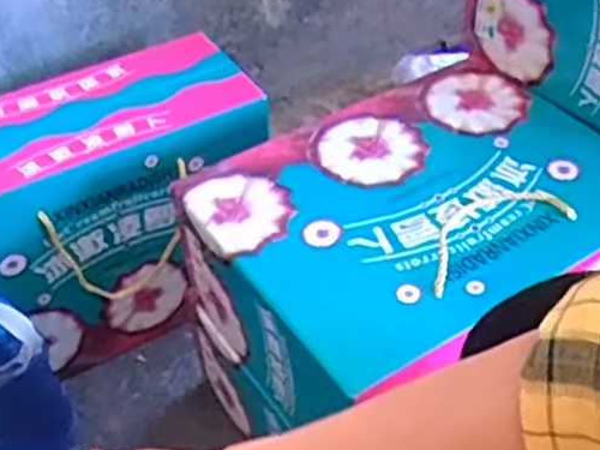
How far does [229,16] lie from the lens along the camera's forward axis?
3.491ft

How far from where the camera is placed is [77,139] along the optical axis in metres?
0.79

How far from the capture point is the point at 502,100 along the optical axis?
77.3 cm

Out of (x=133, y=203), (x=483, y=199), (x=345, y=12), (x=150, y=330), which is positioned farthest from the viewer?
(x=345, y=12)

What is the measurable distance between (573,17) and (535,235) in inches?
8.16

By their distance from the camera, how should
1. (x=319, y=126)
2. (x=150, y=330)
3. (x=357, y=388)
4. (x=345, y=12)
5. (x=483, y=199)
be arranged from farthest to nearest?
1. (x=345, y=12)
2. (x=150, y=330)
3. (x=319, y=126)
4. (x=483, y=199)
5. (x=357, y=388)

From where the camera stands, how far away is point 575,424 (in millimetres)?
290

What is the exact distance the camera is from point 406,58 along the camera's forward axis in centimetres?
126.8

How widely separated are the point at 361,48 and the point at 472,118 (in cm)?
52.4

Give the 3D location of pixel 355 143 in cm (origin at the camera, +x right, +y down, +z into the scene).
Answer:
(4.9, -7.2, 73.3)

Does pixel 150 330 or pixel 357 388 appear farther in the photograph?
pixel 150 330

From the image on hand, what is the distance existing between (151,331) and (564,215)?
501 millimetres

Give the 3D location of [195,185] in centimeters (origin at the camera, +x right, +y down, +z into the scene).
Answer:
(-8.6, -3.3, 69.5)

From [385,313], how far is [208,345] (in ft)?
0.93

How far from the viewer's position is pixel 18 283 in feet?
2.65

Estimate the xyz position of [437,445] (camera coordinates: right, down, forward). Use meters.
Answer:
(0.052, 0.083, 0.312)

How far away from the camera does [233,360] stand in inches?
29.93

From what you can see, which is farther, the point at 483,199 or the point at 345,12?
the point at 345,12

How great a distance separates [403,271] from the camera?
23.92 inches

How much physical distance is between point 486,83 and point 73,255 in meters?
0.43

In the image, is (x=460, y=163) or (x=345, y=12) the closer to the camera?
(x=460, y=163)

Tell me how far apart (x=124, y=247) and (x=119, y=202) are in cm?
5.5

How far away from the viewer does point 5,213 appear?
0.75m
